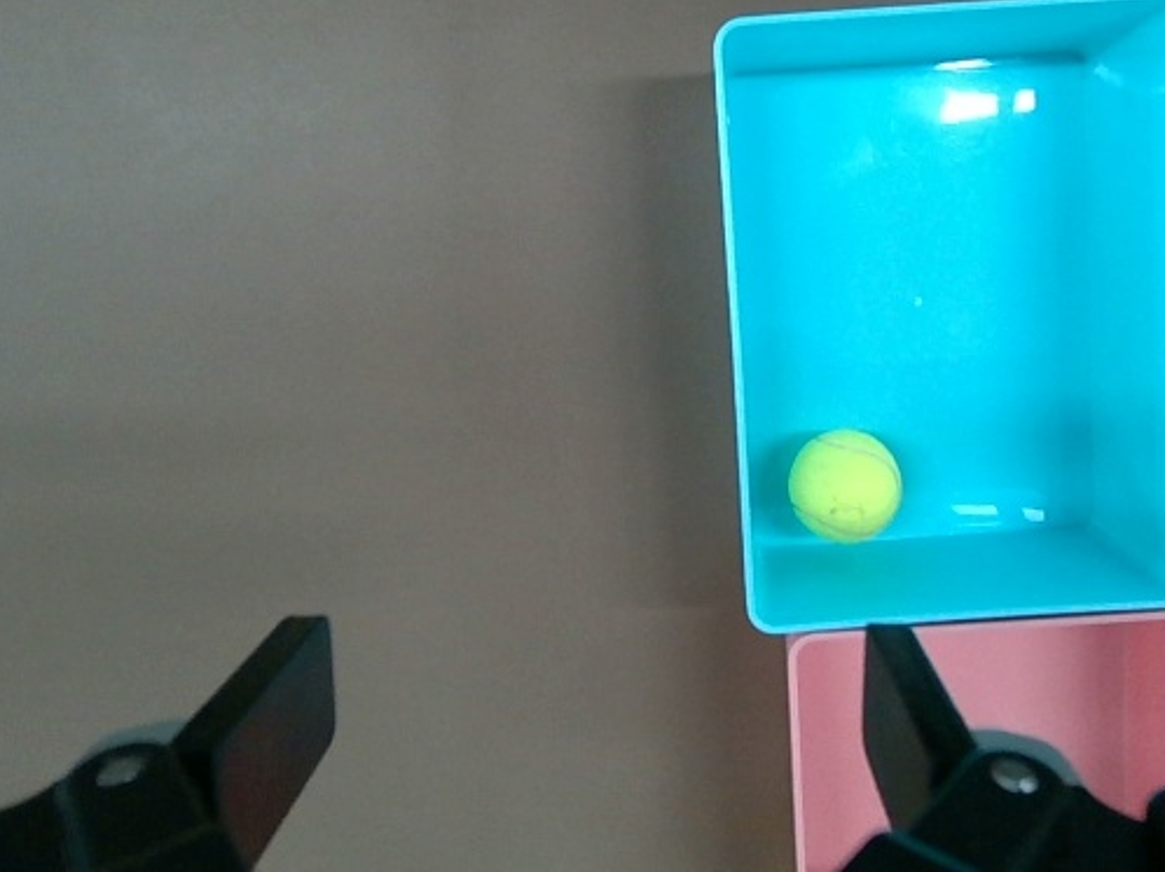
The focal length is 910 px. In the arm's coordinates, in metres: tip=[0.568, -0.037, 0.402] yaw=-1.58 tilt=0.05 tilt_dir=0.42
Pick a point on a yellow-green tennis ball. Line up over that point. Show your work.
Yellow-green tennis ball: pixel (843, 475)
Going straight down, the gripper lands at: (654, 362)
Gap right in the picture ~ 0.107 m
Gap up in the picture ~ -0.059 m
Picture right, in the arm's axes = (cos(yaw), sin(yaw)) = (cos(-1.58), sin(-1.58)) = (-0.009, -1.000)
Picture up, in the arm's axes = (-sin(yaw), cos(yaw)) = (1.000, -0.009)
Move = gap right * picture right + gap up * picture up = 0.107 * (-0.009, -1.000) + (-0.059) * (1.000, -0.009) = (-0.060, -0.106) m
Goal = tip + move = (0.568, -0.037) + (-0.060, -0.106) = (0.508, -0.143) m
Length of the move = sqrt((-0.060)**2 + (-0.106)**2) = 0.122 m
Lined up before moving (within 0.02 m)? 0.122 >= 0.02, so no
